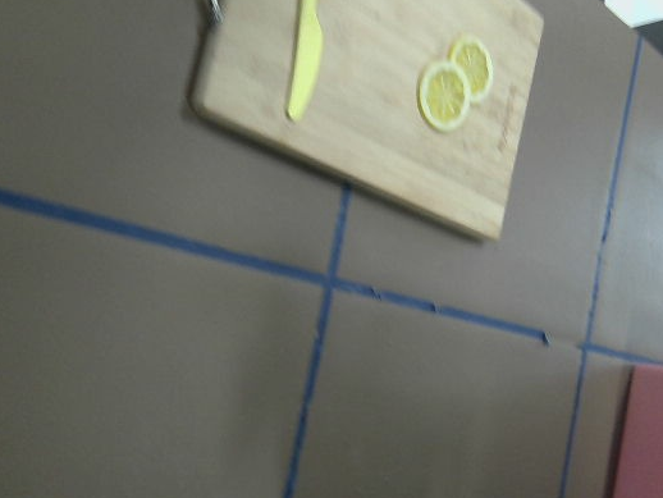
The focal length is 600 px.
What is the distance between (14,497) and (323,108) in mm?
347

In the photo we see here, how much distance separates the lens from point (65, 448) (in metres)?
0.387

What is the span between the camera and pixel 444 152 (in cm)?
55.6

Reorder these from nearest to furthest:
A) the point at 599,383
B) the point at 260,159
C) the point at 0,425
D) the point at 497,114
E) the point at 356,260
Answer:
the point at 0,425 < the point at 260,159 < the point at 356,260 < the point at 497,114 < the point at 599,383

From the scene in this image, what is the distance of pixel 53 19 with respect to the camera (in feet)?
1.244

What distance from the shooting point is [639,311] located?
797mm

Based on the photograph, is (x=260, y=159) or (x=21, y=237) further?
(x=260, y=159)

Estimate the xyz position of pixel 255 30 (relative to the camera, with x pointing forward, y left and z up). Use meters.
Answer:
(0.441, 0.055, 0.159)

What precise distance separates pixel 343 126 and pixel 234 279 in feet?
0.502

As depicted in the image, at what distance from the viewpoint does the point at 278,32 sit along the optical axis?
452mm

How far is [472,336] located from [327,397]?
0.607 feet

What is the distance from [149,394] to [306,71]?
26.8 centimetres

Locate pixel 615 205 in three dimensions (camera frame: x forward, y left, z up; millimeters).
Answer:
(753, -360, 55)

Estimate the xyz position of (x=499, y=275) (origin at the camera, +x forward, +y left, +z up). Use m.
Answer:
(0.630, -0.179, -0.029)

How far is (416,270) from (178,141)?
0.250 m

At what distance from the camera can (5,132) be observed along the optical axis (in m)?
0.366

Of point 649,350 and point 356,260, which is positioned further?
point 649,350

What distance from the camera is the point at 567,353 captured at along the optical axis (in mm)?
705

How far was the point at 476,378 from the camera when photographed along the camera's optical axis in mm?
614

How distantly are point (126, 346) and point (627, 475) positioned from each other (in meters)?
0.669

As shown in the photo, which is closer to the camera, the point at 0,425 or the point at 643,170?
the point at 0,425

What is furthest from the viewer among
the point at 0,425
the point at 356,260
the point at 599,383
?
the point at 599,383

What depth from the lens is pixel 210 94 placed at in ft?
1.389
